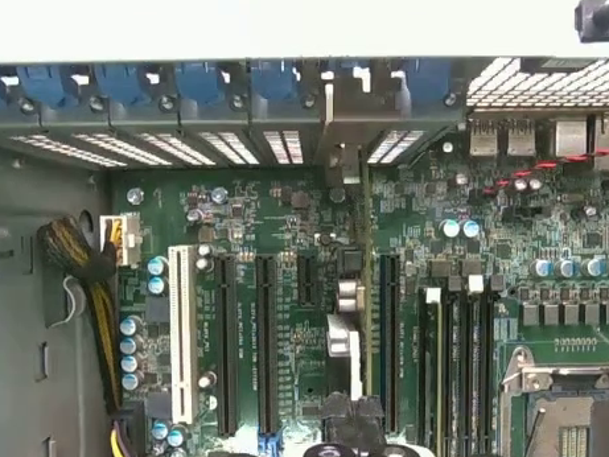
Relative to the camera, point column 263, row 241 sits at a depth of 26 centimeters.
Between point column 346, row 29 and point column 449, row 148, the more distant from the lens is point column 449, row 148.
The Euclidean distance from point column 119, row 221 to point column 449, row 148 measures 16 centimeters.
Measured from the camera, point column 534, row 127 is 24 centimeters away.
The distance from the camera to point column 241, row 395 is 26 centimeters.
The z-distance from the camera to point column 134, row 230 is 25 centimeters.
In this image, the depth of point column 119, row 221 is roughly 24 centimeters.
